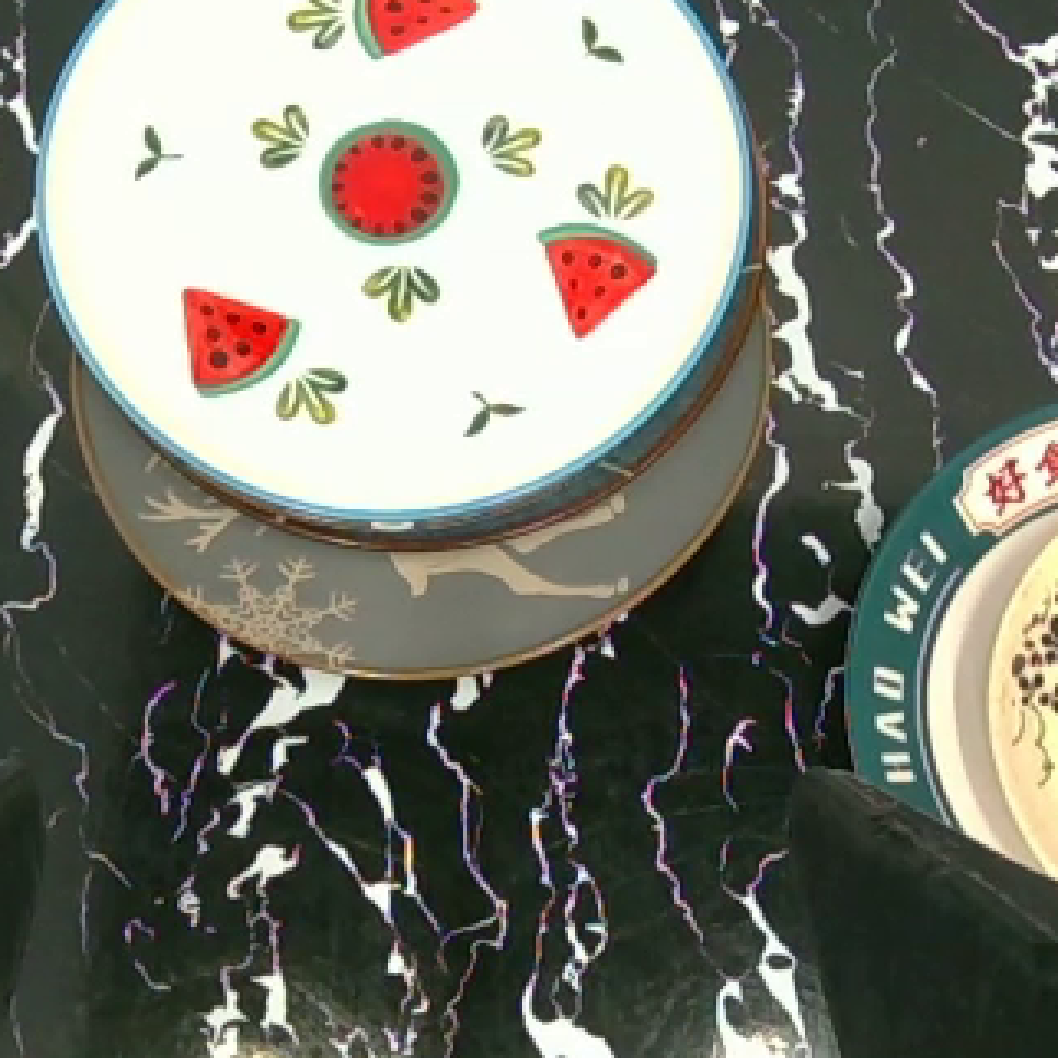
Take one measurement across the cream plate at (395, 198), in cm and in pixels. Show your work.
Actual size ≈ 20.5 cm
Edges: (81, 351), (707, 38)
Apparent size = √((707 - 81)² + (351 - 38)²) = 700 px
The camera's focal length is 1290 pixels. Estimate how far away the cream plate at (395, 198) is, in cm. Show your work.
Distance = focal length · actual size / apparent size = 1290 · 20.5 / 700 = 37.8 cm
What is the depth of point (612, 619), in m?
0.37
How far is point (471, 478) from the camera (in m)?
0.36
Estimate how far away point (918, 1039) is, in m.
0.11
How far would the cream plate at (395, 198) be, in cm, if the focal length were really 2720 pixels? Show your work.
Distance = focal length · actual size / apparent size = 2720 · 20.5 / 700 = 79.7 cm
